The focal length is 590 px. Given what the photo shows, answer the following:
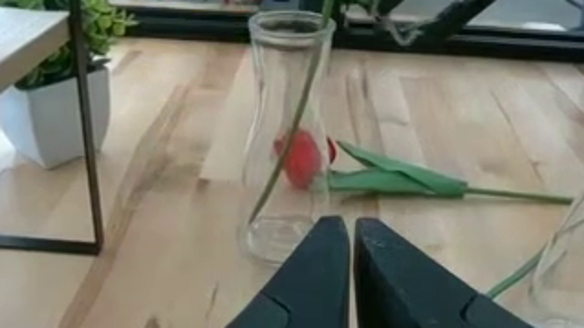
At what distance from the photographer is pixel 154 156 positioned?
47.1 cm

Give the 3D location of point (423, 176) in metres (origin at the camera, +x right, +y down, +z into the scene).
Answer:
(0.098, 0.009, 0.443)

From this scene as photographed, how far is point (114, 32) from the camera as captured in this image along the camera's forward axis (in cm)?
44.6

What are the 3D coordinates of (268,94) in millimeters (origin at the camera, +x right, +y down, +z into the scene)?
(-13, -37, 316)

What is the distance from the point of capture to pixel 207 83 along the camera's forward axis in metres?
0.605

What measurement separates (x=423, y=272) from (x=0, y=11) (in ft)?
0.902

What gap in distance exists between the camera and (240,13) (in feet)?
2.520

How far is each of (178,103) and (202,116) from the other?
0.040 m

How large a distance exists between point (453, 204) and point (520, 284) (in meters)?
0.087

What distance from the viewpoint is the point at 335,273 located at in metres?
0.081

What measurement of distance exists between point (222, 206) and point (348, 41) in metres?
0.368

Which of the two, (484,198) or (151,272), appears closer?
(151,272)

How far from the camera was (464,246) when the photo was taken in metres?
0.386

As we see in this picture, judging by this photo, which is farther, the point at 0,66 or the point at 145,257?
the point at 145,257

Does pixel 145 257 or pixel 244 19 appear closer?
pixel 145 257

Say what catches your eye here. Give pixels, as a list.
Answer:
- narrow glass vase (288, 134)

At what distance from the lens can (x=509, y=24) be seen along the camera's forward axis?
769 millimetres

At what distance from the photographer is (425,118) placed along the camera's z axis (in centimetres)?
55.7
